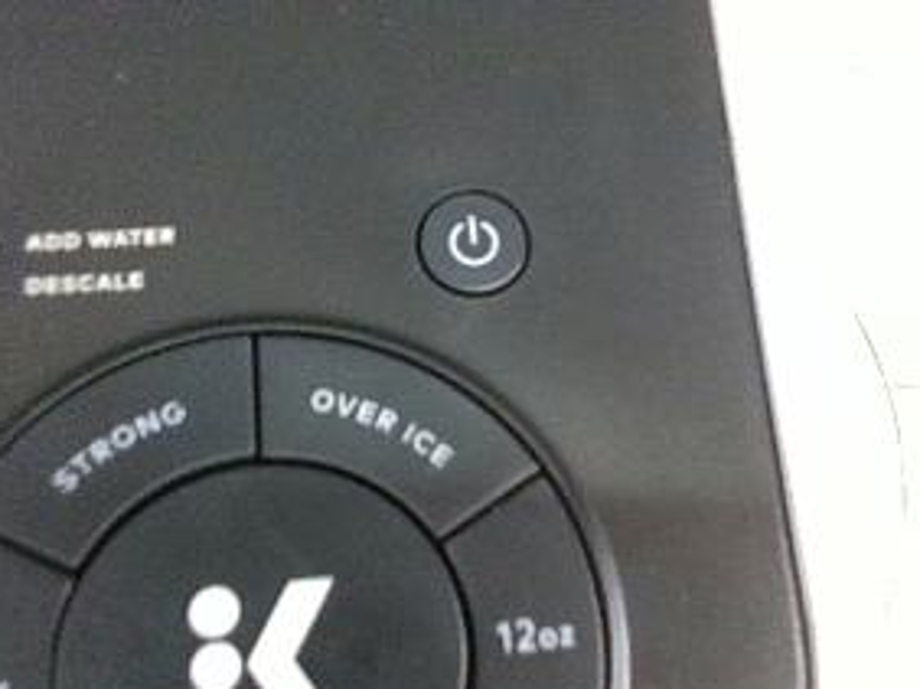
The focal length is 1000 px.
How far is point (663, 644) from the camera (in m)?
0.101
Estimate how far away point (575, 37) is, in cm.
11.5
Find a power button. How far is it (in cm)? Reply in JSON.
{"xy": [474, 246], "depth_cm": 10.8}
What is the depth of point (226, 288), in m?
0.104
